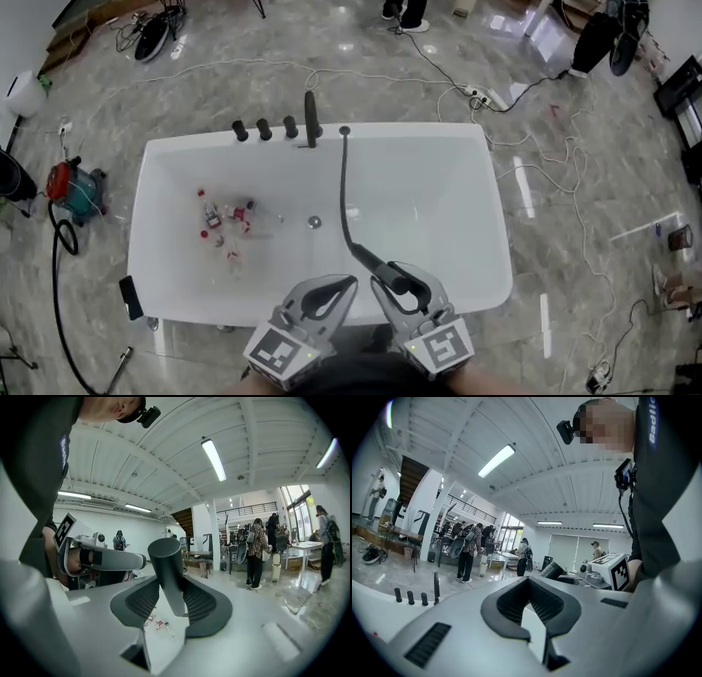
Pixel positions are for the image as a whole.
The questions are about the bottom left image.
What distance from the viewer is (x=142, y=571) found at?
3.189 meters

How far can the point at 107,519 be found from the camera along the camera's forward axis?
3.409 m

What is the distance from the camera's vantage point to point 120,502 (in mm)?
3065

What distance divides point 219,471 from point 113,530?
186.07 inches

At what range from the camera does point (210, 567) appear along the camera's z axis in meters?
2.979

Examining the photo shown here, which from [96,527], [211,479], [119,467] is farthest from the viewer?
[96,527]

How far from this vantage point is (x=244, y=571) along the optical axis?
2070mm

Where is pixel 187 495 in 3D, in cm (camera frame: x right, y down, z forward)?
(52.5, -162.8, 316.6)

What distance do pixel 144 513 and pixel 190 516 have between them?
2.734 meters

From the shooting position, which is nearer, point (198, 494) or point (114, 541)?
point (114, 541)

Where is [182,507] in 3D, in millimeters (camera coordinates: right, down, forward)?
(403, -1321, 3799)

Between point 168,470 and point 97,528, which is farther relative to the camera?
point 97,528

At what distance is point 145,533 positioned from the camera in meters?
4.999

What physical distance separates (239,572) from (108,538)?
5.567 metres

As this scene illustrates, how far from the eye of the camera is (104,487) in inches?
76.40

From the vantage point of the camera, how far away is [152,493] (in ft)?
9.377

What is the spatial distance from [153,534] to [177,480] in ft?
13.053
